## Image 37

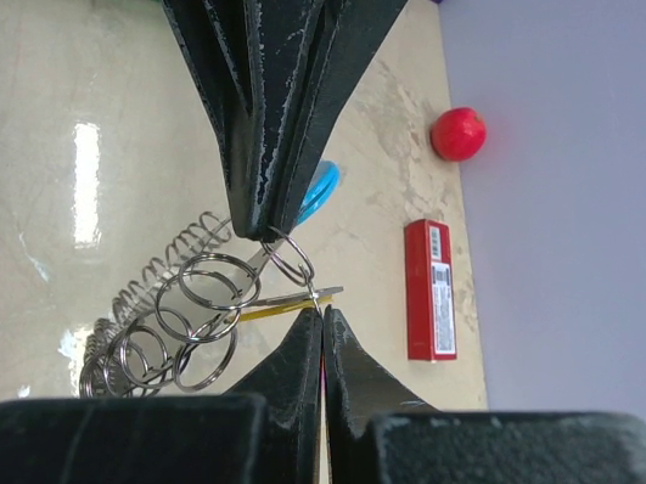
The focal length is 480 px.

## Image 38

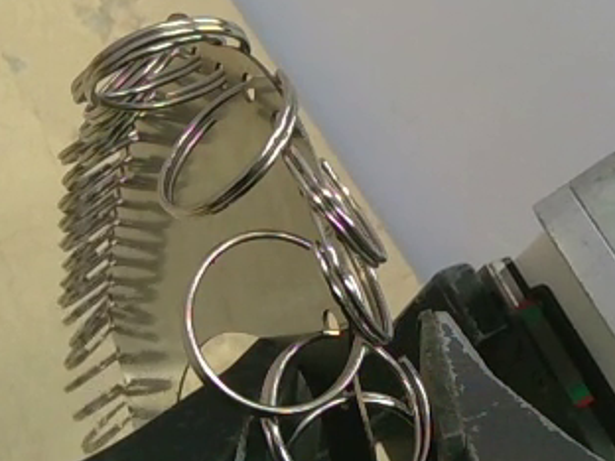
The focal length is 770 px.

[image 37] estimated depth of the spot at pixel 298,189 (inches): 4.9
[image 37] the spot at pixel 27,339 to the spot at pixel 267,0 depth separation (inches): 11.8
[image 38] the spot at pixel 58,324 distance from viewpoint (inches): 20.0
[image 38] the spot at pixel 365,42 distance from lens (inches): 34.6
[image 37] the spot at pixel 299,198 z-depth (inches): 5.0
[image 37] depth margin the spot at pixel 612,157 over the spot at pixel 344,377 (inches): 19.7
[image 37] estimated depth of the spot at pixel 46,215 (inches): 16.5
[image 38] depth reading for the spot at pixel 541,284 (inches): 7.8
